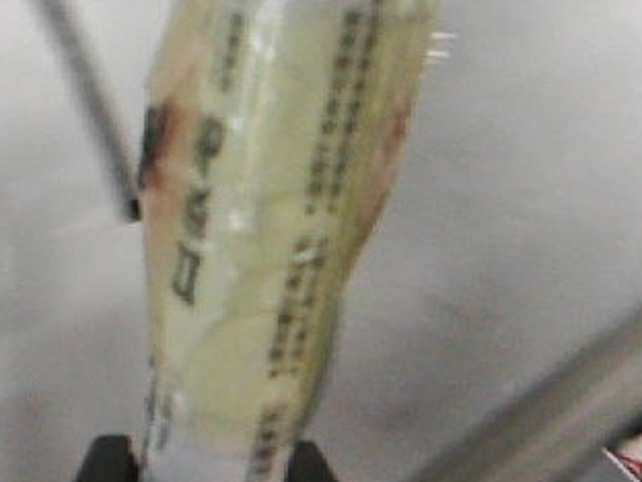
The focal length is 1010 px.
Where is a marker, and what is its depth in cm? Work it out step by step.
Position in the image: (258, 289)
Edges: (138, 189), (361, 256)
Size in pixels = sqrt((361 - 138)^2 + (256 - 189)^2) = 233 px
Actual size ≈ 2.2 cm
Distance = focal length * actual size / size in pixels = 1010 * 2.2 / 233 = 9.5 cm
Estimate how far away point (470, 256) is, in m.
0.202
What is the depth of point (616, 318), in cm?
23.2
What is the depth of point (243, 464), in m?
0.097
